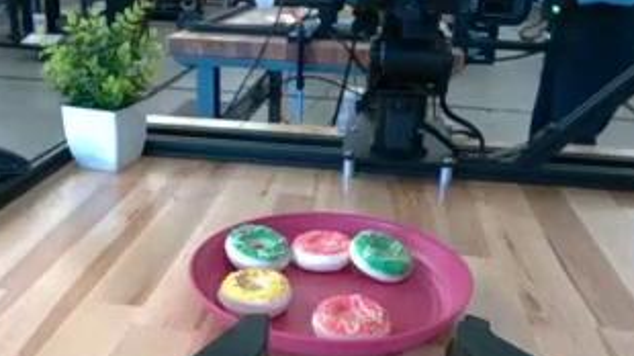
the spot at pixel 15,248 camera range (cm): 57.3
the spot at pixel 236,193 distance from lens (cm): 74.0
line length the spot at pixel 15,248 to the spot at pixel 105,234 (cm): 7.8
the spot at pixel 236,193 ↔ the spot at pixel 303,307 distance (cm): 28.0
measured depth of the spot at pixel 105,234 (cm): 61.1
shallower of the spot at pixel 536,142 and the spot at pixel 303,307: spot at pixel 303,307
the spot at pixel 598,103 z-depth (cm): 79.2
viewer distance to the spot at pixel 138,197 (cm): 71.4
